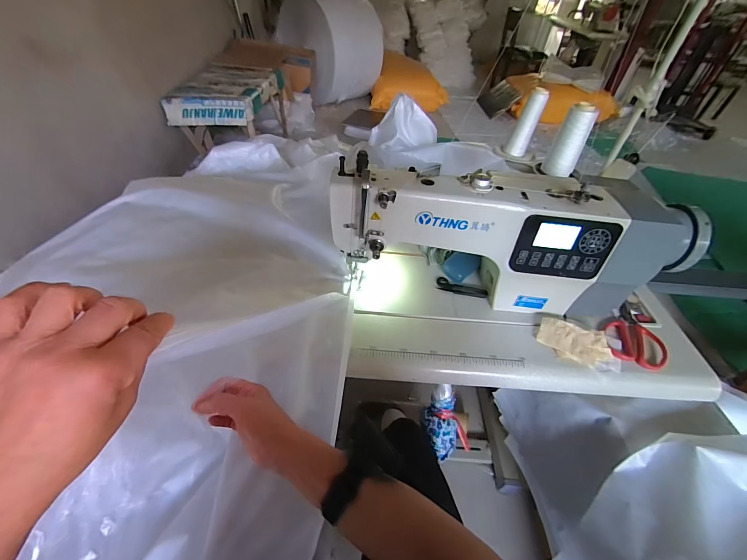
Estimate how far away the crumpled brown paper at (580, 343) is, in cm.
59.7
